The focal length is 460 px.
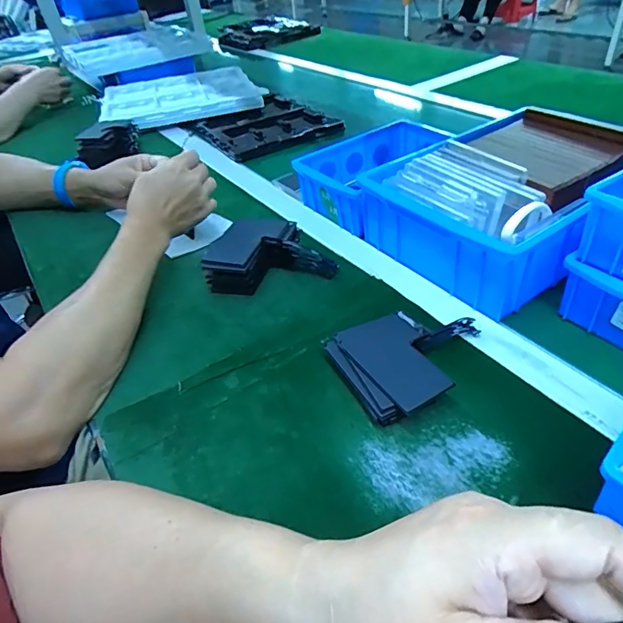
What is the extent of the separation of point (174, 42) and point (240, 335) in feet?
3.62

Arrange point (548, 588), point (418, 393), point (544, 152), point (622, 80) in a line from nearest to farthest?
point (548, 588) → point (418, 393) → point (544, 152) → point (622, 80)

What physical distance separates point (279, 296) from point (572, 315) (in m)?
0.27

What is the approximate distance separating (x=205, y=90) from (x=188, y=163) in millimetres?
600

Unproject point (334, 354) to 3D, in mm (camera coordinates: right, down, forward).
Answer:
(19, 35, 381)

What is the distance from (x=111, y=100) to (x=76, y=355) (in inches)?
33.02

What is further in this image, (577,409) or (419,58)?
(419,58)

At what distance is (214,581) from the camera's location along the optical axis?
7.34 inches

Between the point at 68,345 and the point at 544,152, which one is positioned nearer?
the point at 68,345

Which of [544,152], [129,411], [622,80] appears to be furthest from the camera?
[622,80]

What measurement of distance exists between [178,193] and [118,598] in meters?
0.39

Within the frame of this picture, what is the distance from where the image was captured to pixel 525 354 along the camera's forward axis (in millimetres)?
385

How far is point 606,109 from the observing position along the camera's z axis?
921mm

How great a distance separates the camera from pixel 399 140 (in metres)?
0.65

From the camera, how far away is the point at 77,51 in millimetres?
1214

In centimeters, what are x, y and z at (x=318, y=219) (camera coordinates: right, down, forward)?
(0.9, -11.6, 57.7)

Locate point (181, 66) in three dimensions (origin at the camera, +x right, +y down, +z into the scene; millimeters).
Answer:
(-341, -644, 1211)

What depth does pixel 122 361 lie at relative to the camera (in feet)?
1.33

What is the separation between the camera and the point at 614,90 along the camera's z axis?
897 mm

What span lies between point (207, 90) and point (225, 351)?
80.1 centimetres

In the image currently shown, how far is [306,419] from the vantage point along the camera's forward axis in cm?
35.6

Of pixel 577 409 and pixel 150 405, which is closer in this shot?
pixel 577 409

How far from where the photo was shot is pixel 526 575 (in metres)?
0.14
